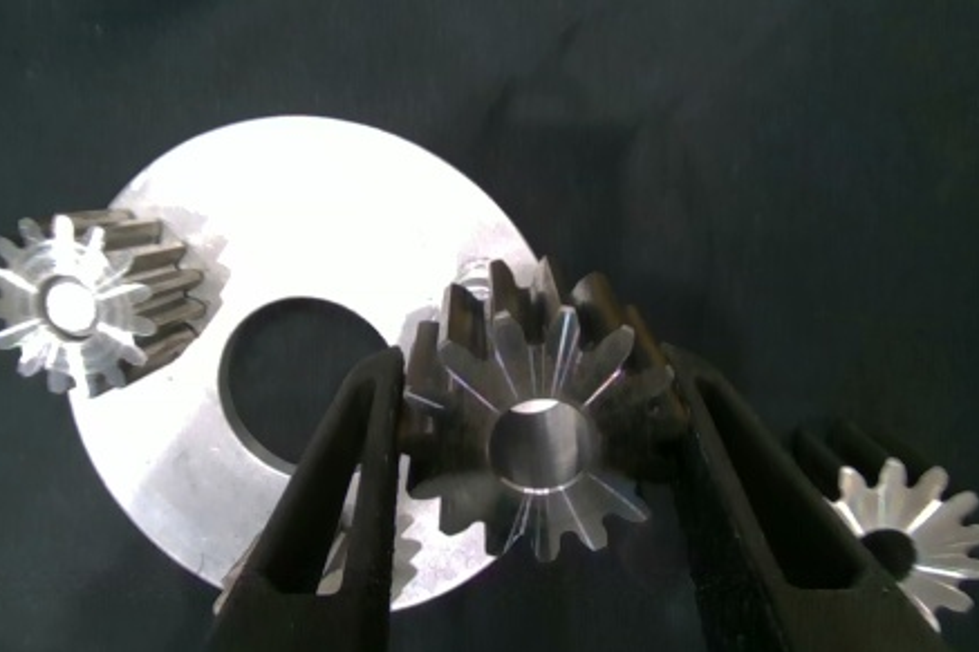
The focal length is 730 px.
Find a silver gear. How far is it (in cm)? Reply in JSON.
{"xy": [95, 305], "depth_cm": 16.3}
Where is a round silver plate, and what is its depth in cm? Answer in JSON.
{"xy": [319, 211], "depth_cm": 18.0}
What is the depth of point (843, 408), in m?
0.188
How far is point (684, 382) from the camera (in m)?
0.106
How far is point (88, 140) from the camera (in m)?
0.188
